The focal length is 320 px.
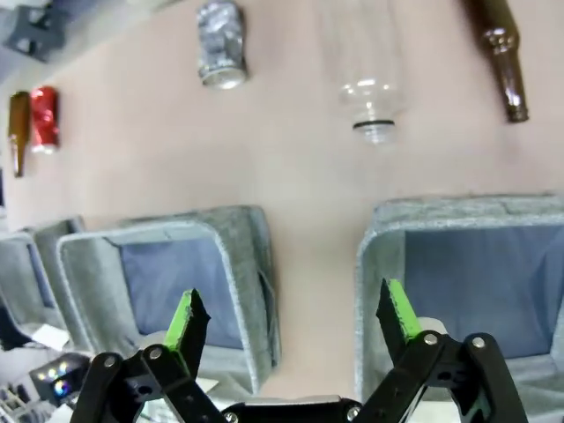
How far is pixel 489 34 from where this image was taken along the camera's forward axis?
233mm

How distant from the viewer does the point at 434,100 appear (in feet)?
0.98

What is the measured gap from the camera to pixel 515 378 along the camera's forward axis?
280 mm

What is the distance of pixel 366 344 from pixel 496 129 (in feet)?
0.85

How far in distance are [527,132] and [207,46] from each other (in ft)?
1.22

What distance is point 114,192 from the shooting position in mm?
460

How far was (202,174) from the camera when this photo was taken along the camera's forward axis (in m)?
0.40

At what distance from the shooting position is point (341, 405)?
7.6 centimetres

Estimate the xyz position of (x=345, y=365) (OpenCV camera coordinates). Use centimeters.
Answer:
(8.0, 18.5, 37.0)

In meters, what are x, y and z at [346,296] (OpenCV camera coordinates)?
(0.075, 0.091, 0.359)

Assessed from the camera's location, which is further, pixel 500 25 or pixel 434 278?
pixel 434 278

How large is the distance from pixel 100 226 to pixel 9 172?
42.2 cm

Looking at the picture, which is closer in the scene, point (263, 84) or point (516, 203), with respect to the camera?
point (516, 203)

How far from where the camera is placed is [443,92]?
0.29 m

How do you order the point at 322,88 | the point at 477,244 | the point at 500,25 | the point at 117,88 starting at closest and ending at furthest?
the point at 500,25, the point at 477,244, the point at 322,88, the point at 117,88

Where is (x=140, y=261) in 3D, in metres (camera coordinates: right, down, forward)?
(-0.210, 0.065, 0.446)

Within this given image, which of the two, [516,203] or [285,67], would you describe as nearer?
[516,203]

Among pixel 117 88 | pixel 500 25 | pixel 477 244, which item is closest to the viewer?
pixel 500 25

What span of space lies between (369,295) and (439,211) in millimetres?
97

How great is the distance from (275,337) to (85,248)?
0.31 m

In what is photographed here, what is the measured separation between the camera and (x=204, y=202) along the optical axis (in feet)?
1.33

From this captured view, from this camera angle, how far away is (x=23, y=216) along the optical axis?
58.6 cm

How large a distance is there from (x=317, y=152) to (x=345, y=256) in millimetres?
119
